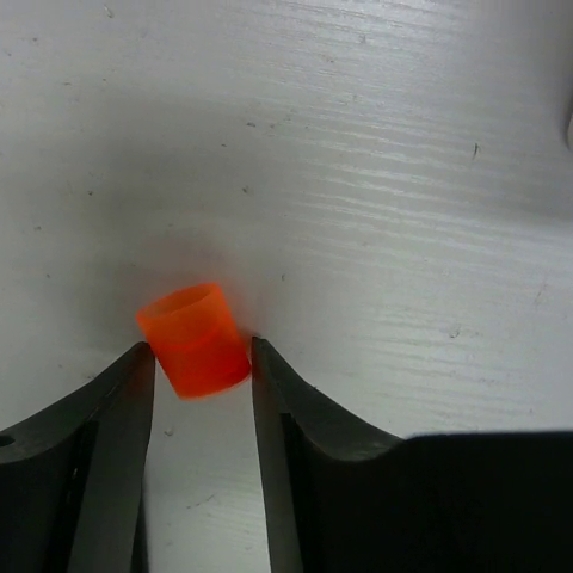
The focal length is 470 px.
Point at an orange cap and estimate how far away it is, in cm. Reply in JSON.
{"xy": [189, 328], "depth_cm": 13.4}
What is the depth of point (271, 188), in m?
0.130
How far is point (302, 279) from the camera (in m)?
0.139
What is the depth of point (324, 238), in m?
0.134
